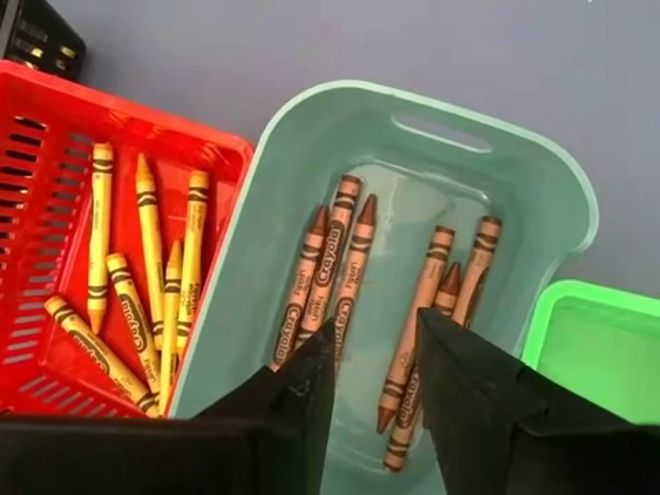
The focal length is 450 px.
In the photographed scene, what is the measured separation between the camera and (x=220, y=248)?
143 millimetres

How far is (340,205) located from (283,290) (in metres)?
0.045

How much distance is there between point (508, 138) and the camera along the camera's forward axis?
0.430 ft

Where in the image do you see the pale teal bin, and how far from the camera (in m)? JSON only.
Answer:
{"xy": [290, 206], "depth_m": 0.178}

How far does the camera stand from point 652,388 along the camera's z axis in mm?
175

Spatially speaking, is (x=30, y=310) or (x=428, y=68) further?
(x=30, y=310)

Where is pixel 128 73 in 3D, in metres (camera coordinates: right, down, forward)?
(-0.098, -0.085, 0.215)

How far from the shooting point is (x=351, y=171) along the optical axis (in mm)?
191

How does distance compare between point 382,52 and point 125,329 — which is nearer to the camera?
point 382,52

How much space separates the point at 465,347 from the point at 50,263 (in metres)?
0.207

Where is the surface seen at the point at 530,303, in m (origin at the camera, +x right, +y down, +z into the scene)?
(0.064, 0.018, 0.142)

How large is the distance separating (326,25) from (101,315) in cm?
17.1

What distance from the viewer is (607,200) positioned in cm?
17.8

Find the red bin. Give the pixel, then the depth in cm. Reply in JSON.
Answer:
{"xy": [3, 248], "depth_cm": 18.9}

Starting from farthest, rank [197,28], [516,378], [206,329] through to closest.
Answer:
[197,28], [206,329], [516,378]

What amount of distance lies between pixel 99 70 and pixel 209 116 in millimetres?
64

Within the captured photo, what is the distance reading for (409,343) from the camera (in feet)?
0.605

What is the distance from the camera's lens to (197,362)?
5.95 inches

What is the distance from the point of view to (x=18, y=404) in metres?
0.198
